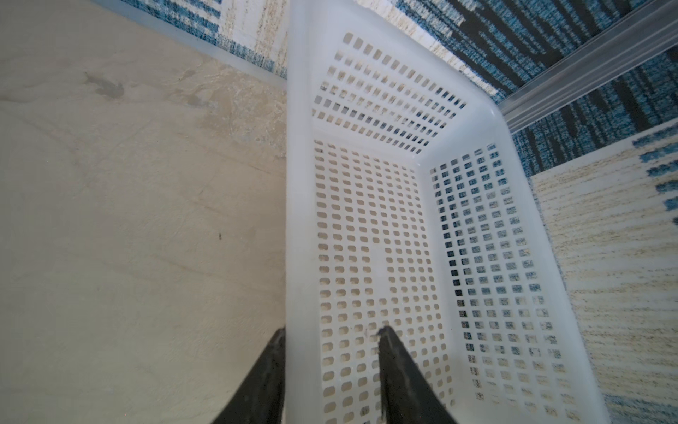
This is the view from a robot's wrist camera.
The surface at (177, 347) has a depth from the camera of 16 centimetres.
The scene depth at the surface at (68, 292) is 14 centimetres.
In camera coordinates, the surface at (208, 391) has a depth of 16 centimetres.
From the viewpoint of this photo, the surface at (520, 27) is 25 centimetres away.
Comparing how far the surface at (225, 19) and the surface at (536, 407) are from the camera, the nearer is the surface at (536, 407).
As the crow flies, the surface at (520, 27) to the surface at (177, 347) is 42 centimetres.
Looking through the camera, the surface at (195, 112) is about 22 centimetres away.
